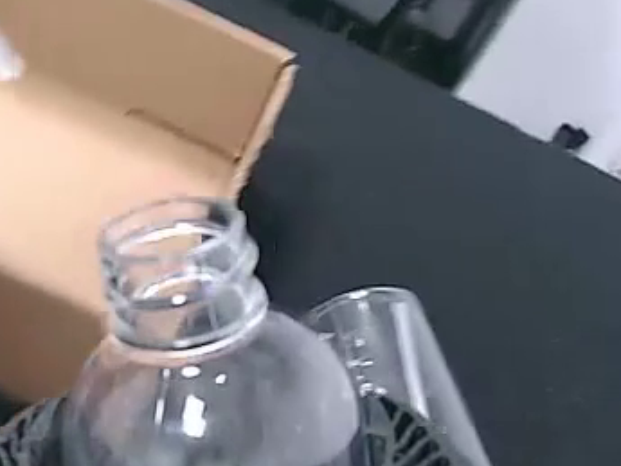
Question: how about the point at 494,279, is it farther than 200 mm from the camera
True or false?
Answer: True

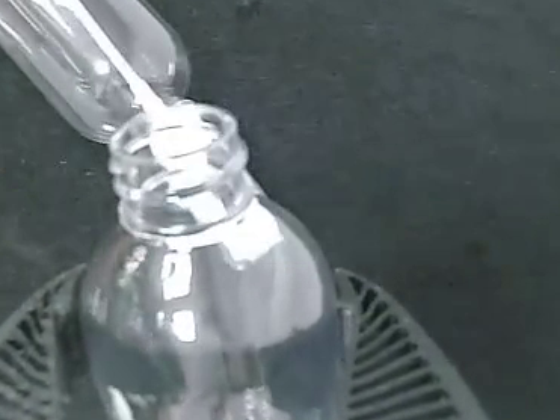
Question: how about the point at 254,124, is it farther than 110 mm from the camera
True or false?
Answer: True

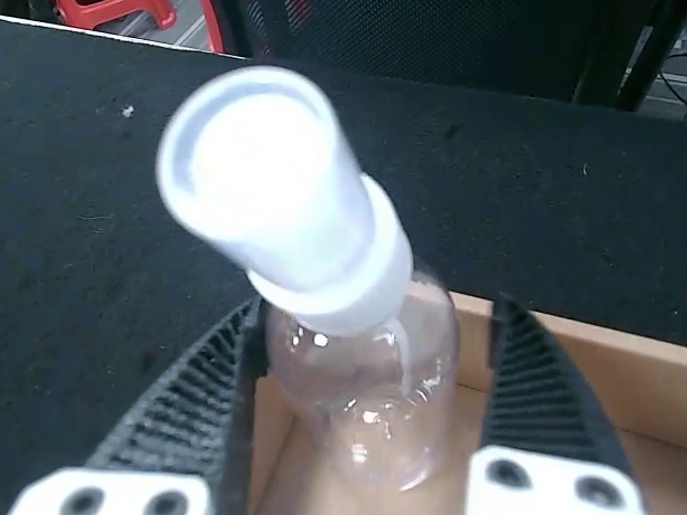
Question: how about the point at 432,50, is it farther than 1000 mm from the camera
True or false?
Answer: False

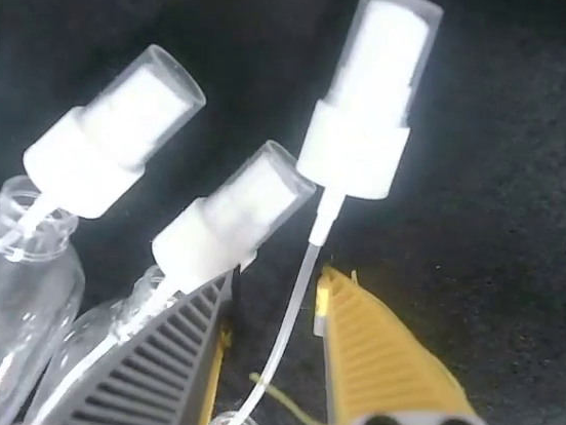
Question: how about the point at 112,388, is it farther than 40 mm from the camera
True or false?
Answer: True

